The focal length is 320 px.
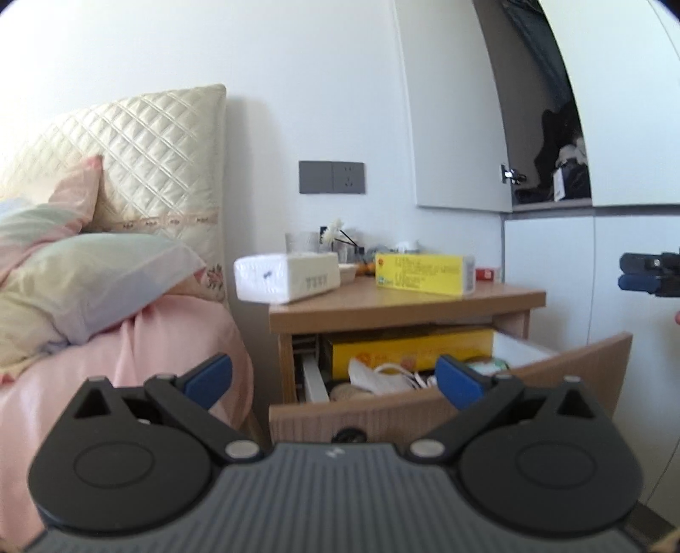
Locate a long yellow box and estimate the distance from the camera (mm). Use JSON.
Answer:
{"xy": [408, 351], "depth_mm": 424}

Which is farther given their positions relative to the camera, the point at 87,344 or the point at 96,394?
the point at 87,344

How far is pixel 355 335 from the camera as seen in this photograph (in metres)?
0.417

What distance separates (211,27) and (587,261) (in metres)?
1.222

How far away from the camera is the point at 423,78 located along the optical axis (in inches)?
30.74

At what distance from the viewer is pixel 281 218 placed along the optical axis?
77.4 cm

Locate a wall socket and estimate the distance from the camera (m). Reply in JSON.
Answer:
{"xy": [332, 177], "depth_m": 0.788}

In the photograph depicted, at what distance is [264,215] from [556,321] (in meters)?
0.837

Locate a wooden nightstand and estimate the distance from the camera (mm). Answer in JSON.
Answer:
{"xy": [383, 308], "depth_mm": 358}

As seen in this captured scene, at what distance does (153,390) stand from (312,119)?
0.827 m

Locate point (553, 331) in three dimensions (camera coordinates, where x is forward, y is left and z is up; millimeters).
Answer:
(723, -602, -132)

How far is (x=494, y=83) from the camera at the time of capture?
2.714ft

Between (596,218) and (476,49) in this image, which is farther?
(476,49)

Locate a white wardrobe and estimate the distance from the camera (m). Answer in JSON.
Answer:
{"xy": [595, 276], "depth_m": 0.576}

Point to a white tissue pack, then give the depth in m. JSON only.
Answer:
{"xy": [287, 276], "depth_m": 0.374}

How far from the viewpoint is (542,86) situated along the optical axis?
0.861 metres

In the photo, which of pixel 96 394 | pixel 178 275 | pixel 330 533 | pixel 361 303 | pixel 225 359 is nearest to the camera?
pixel 330 533

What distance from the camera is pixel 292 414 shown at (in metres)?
0.178

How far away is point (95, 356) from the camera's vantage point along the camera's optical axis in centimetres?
21.6

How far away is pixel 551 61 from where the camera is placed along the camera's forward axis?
2.498ft

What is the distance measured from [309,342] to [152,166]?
508mm

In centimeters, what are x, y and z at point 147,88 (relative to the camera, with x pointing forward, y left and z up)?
(62.9, 53.4, 54.4)
